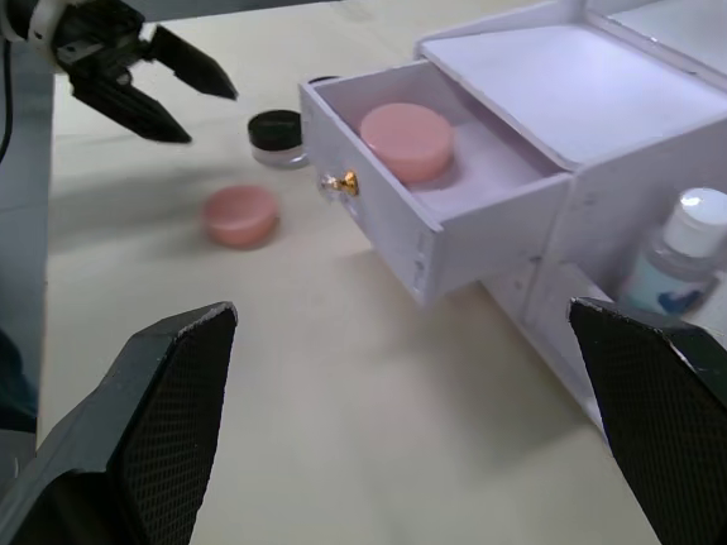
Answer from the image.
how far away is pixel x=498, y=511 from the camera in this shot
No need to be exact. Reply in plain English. Pixel x=498, y=511 sits 23 centimetres from the camera.
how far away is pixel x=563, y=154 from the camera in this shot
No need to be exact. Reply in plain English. Pixel x=563, y=154 sits 22 centimetres from the camera.
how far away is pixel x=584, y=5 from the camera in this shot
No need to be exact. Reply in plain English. Pixel x=584, y=5 sits 34 centimetres from the camera.
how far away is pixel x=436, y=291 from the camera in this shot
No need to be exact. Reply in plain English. Pixel x=436, y=291 sits 22 centimetres from the camera.
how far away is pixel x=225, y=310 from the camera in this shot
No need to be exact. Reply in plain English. Pixel x=225, y=310 sits 10 centimetres from the camera.
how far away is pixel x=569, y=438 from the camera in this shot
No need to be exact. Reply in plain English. Pixel x=569, y=438 sits 26 centimetres from the camera.
